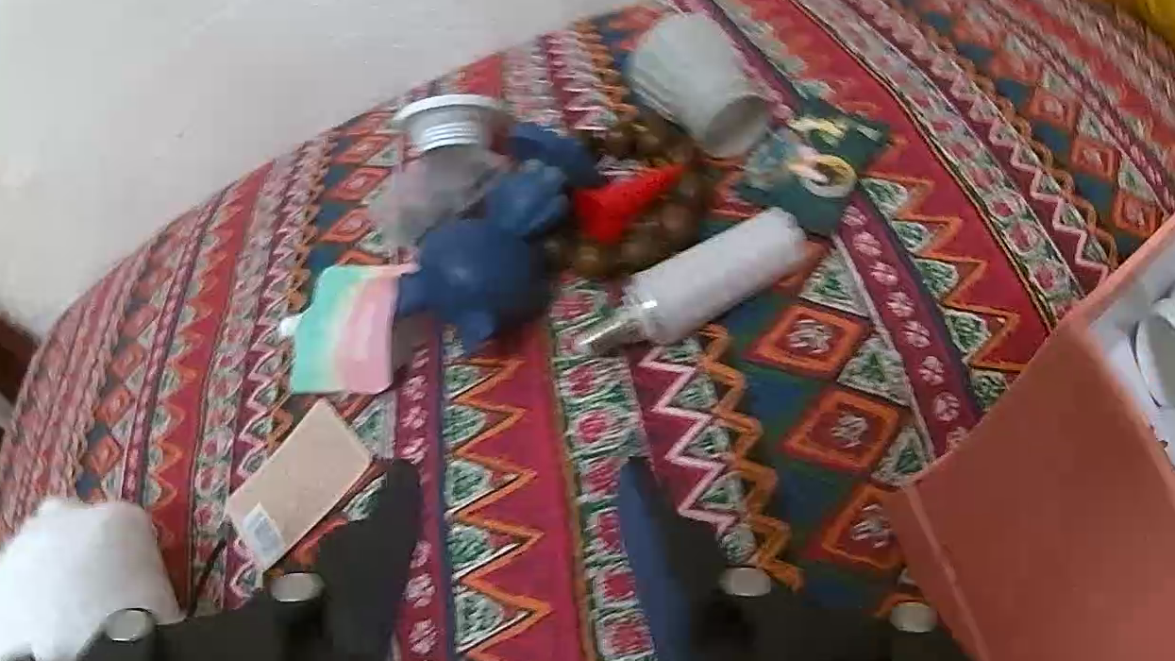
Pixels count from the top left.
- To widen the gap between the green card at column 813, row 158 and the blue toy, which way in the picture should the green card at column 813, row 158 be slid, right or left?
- right
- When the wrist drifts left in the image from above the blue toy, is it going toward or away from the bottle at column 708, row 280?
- away from
